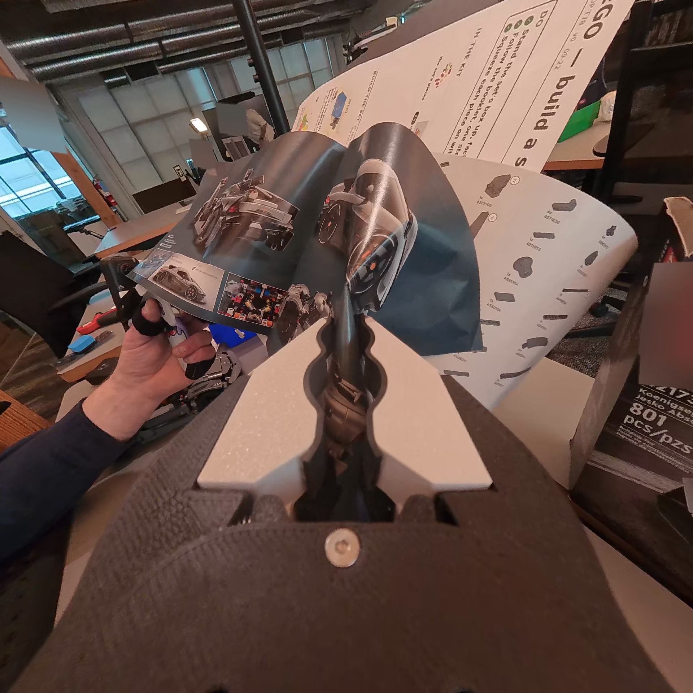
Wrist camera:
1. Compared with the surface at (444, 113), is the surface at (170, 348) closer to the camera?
No
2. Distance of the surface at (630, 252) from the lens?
Approx. 160 mm
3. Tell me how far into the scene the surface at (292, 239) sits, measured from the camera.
Approx. 279 mm
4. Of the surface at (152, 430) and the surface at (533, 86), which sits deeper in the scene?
The surface at (152, 430)
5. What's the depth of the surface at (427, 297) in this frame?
Approx. 160 mm
